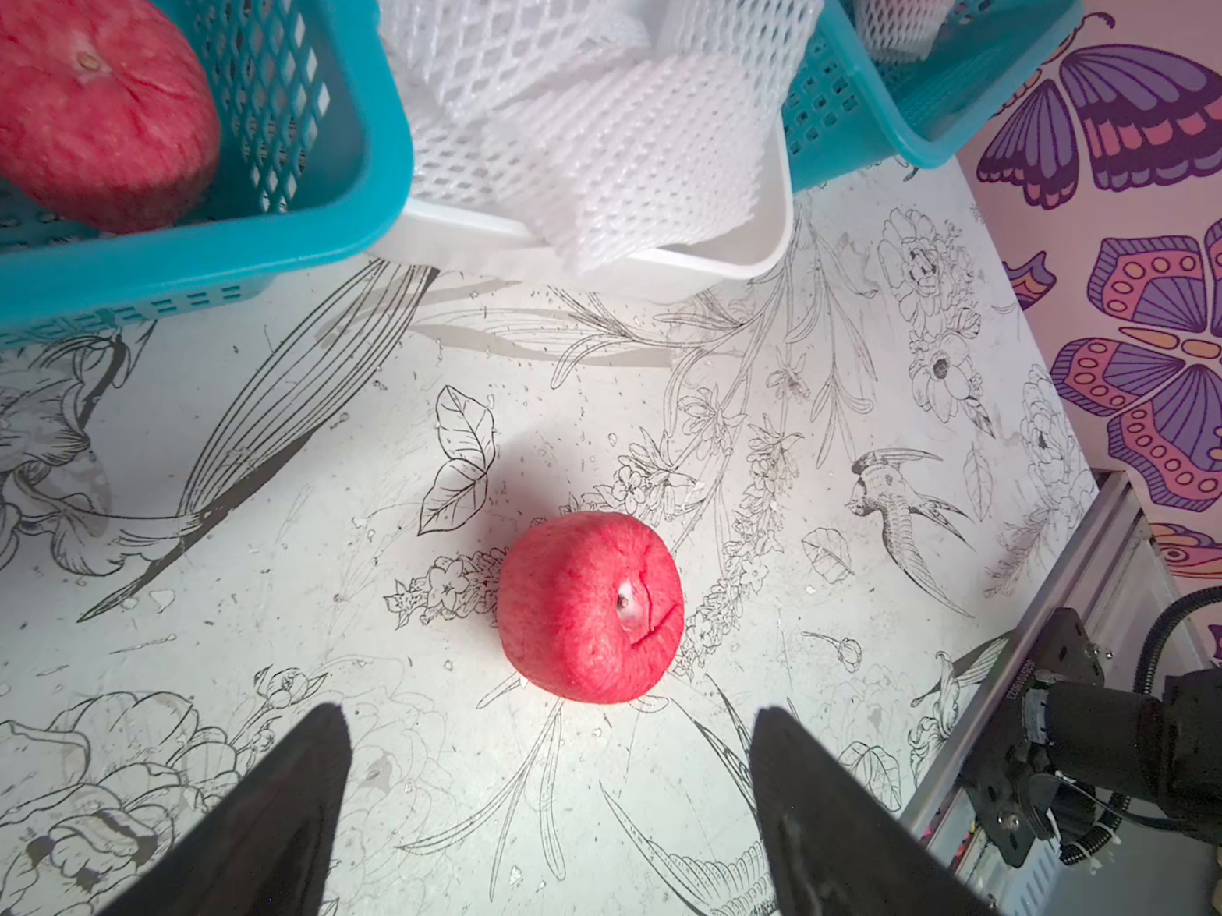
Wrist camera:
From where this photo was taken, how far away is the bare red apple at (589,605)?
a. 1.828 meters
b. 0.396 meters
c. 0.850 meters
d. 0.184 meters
d
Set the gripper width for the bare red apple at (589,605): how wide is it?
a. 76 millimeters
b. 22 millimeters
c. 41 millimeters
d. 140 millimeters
a
